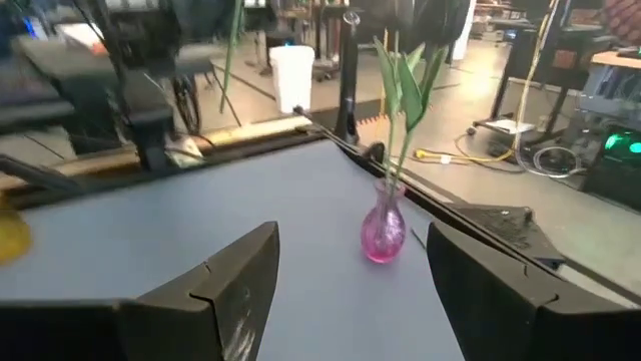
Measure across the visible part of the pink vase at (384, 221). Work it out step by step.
True span ≈ 5.2 cm
Edges: (366, 216), (405, 228)
Apparent span = √((405 − 366)² + (228 − 216)²) = 41 px
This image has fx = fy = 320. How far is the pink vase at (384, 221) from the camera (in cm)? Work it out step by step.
Depth = focal length × true span ÷ apparent span = 320 × 5.2 ÷ 41 = 40.6 cm
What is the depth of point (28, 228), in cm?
44.8
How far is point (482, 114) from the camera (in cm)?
359.5
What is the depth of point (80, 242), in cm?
45.0
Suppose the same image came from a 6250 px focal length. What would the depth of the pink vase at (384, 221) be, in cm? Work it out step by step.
Depth = focal length × true span ÷ apparent span = 6250 × 5.2 ÷ 41 = 792.7 cm
